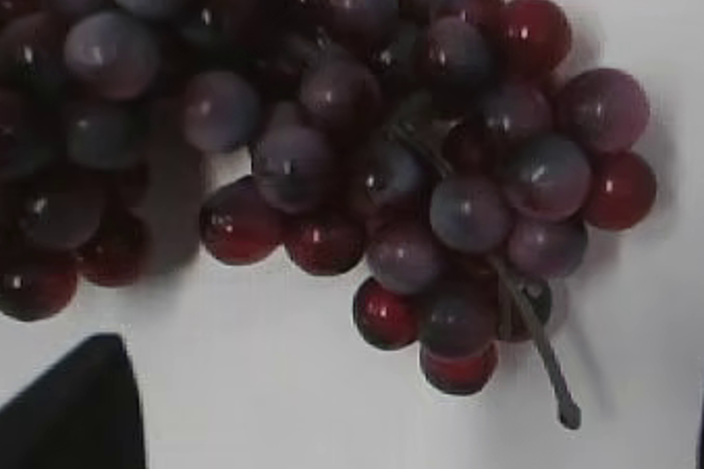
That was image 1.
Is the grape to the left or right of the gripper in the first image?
Right.
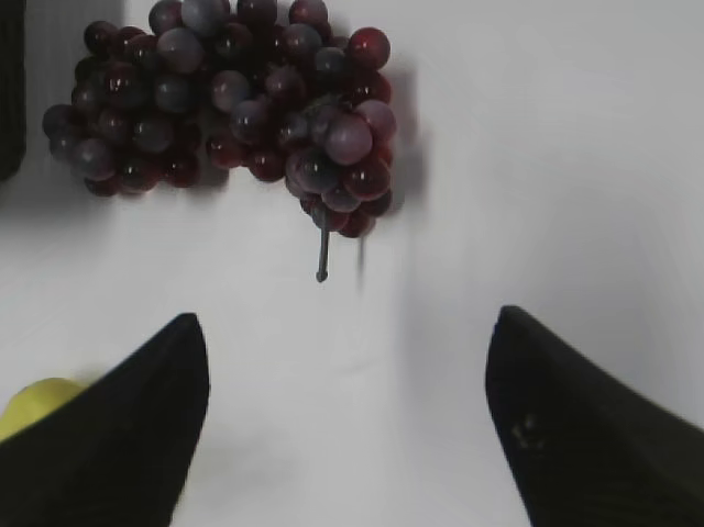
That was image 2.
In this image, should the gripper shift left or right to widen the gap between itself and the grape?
Right.
